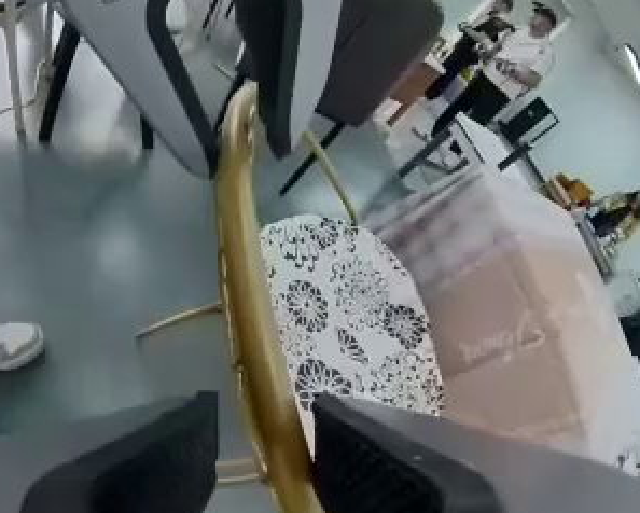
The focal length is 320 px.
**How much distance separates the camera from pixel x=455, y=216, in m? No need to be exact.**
0.67 meters, roughly.

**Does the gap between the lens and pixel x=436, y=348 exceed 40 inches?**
No.

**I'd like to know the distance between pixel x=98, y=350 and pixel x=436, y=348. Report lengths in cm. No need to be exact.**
Approximately 75 centimeters.

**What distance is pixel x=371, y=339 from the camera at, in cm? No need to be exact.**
Roughly 51 centimeters.

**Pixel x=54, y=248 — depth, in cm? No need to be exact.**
I'd estimate 65 centimeters.

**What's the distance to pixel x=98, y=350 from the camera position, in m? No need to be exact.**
0.63 meters or so.

